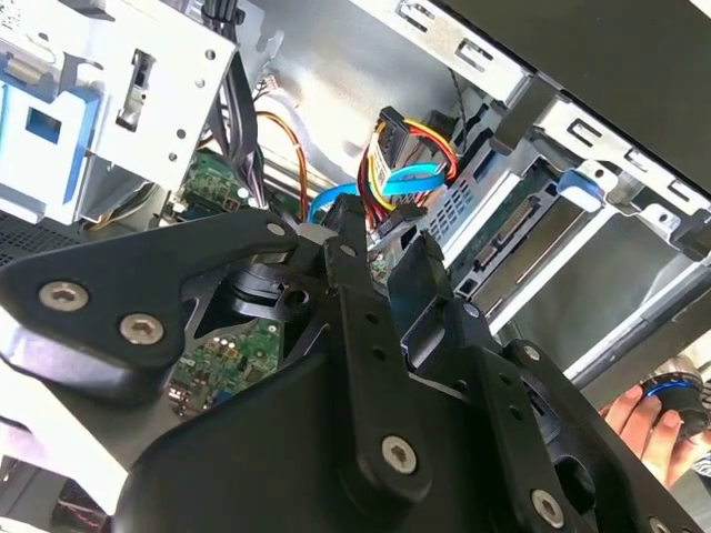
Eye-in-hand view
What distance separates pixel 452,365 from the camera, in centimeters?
10.3 cm
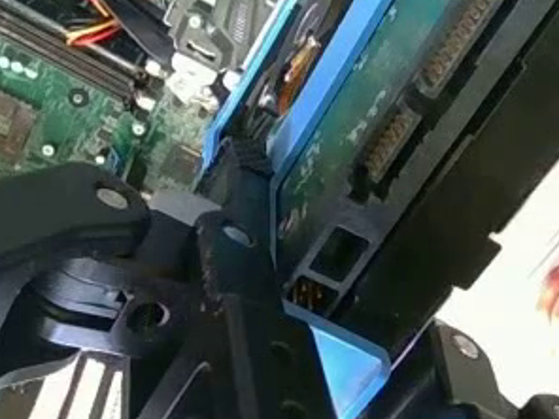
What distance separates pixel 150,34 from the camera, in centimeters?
34.7 cm
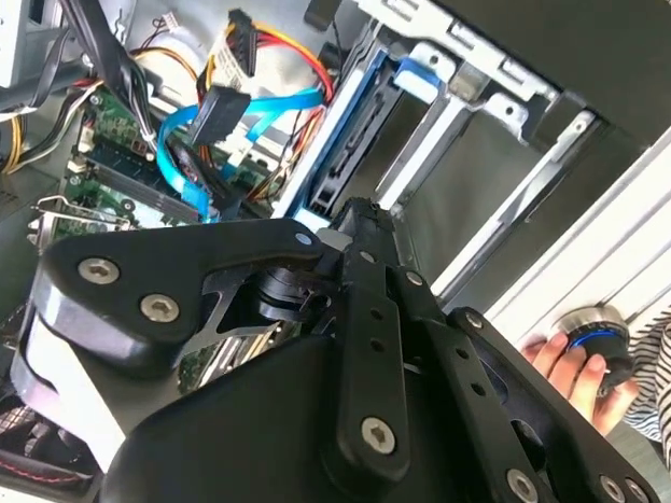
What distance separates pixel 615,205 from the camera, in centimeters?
35.7 cm
